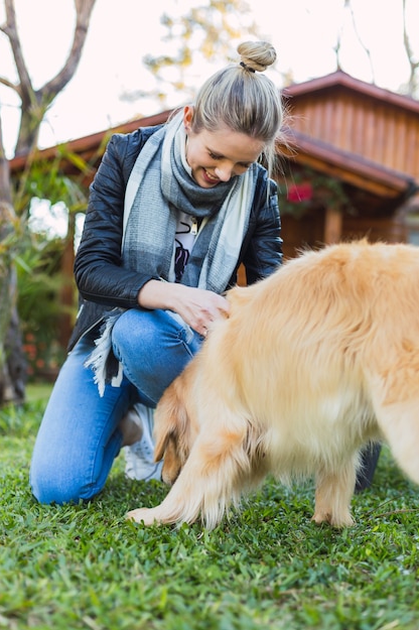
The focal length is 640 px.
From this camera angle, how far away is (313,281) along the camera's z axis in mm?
1910

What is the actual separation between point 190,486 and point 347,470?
60 centimetres

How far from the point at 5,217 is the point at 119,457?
89.7 inches

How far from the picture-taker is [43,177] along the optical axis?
5433 millimetres

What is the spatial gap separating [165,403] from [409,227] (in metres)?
11.2

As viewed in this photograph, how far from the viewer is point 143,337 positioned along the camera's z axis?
97.6 inches

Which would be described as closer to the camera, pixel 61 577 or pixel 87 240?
pixel 61 577

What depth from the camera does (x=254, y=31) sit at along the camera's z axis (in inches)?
811

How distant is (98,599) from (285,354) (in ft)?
2.74

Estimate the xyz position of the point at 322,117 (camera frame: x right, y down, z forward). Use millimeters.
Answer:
(2212, -3854, 12466)

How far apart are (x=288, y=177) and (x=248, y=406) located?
6.98 meters

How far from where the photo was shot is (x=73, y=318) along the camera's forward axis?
32.0ft

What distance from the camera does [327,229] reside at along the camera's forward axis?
9.31 metres

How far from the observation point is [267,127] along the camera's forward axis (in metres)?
2.43

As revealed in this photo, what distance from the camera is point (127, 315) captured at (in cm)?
254

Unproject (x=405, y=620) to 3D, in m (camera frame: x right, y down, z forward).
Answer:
(0.44, 0.69, 1.44)

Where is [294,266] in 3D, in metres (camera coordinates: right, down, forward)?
(0.27, -0.15, 2.02)

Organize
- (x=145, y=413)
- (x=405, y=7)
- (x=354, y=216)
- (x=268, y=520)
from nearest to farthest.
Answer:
(x=268, y=520)
(x=145, y=413)
(x=354, y=216)
(x=405, y=7)

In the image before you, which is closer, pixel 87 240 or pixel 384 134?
pixel 87 240

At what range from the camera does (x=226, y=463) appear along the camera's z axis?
2091 mm

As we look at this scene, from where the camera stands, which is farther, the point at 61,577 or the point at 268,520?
the point at 268,520

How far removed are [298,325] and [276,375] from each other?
17 centimetres

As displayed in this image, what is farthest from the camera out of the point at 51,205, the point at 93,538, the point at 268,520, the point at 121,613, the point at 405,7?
the point at 405,7
